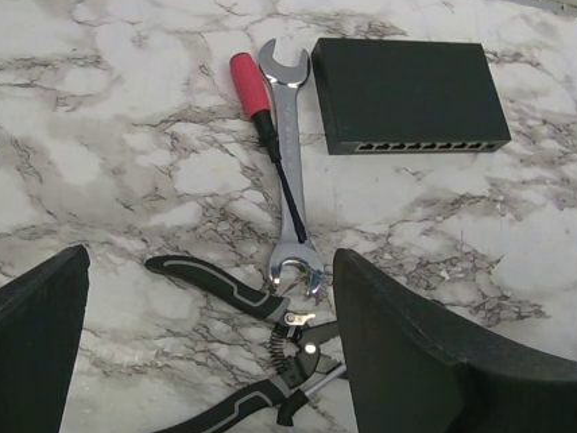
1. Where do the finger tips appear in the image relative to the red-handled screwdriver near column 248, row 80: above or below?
Below
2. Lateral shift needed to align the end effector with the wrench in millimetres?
Right by 51 millimeters
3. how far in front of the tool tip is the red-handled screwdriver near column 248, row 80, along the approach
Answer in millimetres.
Around 267 millimeters
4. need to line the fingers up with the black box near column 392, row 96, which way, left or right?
Right
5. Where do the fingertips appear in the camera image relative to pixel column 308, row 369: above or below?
Above
